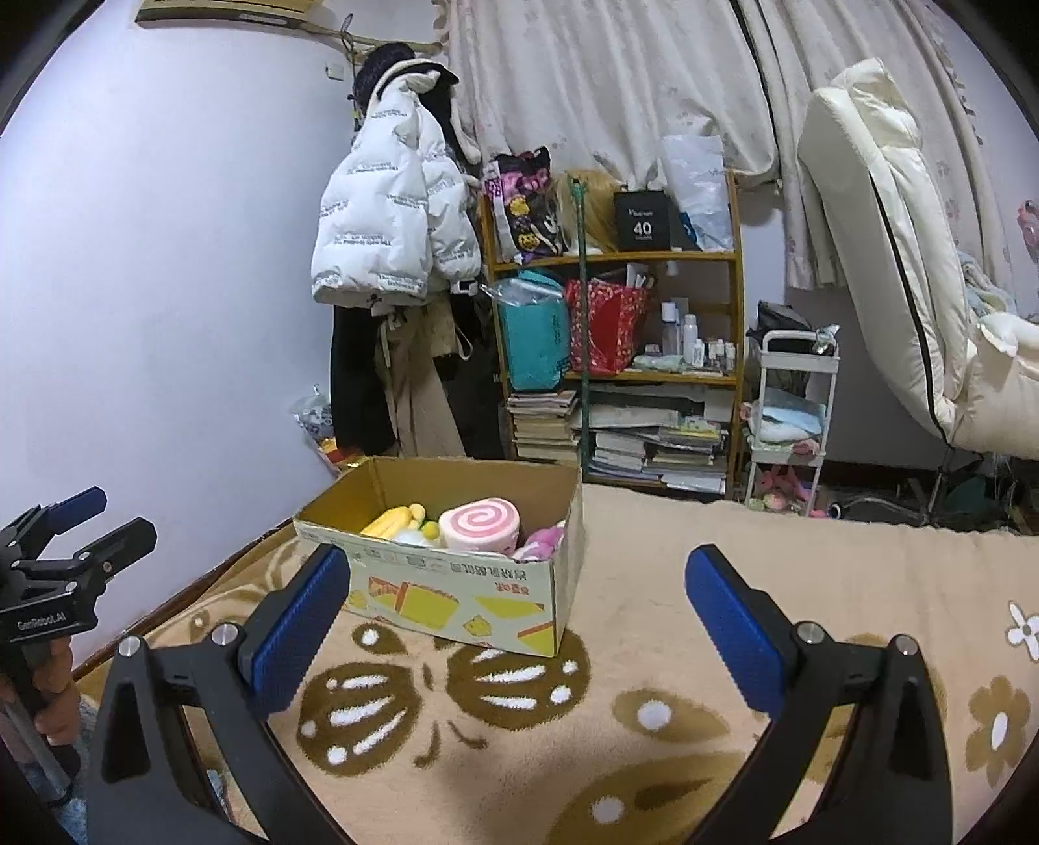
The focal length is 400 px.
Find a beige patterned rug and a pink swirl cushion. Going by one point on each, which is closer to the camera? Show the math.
Beige patterned rug: pixel (615, 740), depth ≈ 21.9 cm
Pink swirl cushion: pixel (488, 523), depth ≈ 36.8 cm
Comparison: 21.9 < 36.8
Closer to the camera: beige patterned rug
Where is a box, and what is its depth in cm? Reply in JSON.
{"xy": [467, 597], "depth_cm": 28.5}
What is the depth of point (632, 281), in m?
0.962
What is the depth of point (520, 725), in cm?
24.2
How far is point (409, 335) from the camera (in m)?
1.122
